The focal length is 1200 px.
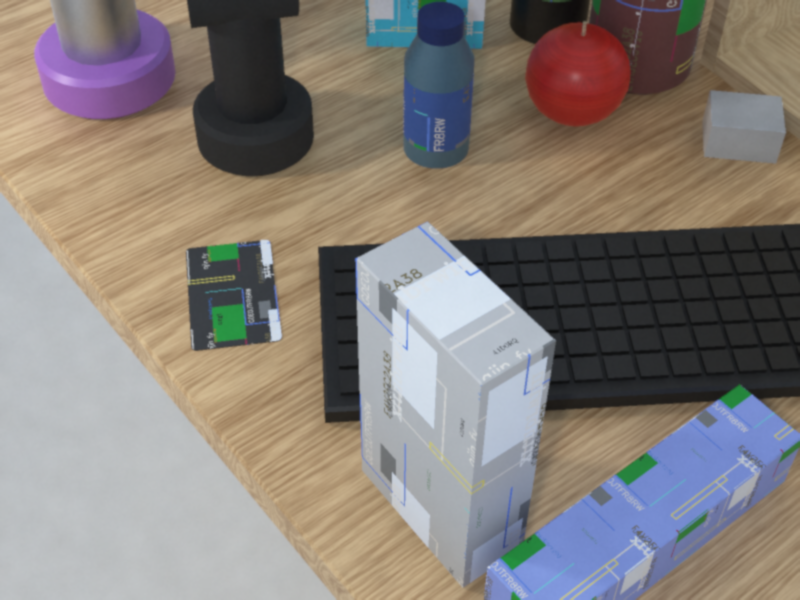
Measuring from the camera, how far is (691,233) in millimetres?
765

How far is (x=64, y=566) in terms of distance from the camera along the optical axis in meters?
1.60

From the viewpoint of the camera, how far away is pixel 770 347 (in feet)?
2.29

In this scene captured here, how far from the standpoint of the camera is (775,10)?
89.1cm

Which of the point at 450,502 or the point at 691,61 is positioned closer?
the point at 450,502

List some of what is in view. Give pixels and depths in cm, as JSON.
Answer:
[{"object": "bottle", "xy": [438, 88], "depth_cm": 77.4}, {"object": "keyboard", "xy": [619, 313], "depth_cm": 71.5}]

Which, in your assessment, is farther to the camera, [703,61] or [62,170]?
[703,61]

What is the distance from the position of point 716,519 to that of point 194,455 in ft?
3.95

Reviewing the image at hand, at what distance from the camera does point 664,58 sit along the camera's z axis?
0.85 metres

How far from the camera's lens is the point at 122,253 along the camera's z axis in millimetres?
769

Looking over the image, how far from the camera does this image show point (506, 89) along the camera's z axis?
2.899ft

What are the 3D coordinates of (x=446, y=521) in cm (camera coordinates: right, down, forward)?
(2.3, 10.8, 58.8)

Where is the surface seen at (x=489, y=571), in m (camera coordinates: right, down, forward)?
(0.043, 0.130, 0.574)

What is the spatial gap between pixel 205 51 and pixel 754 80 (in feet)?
1.34

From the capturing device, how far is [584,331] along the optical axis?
27.93 inches

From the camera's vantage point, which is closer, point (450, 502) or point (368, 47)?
point (450, 502)

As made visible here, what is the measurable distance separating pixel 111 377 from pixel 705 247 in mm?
1243

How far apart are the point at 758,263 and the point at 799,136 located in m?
0.15
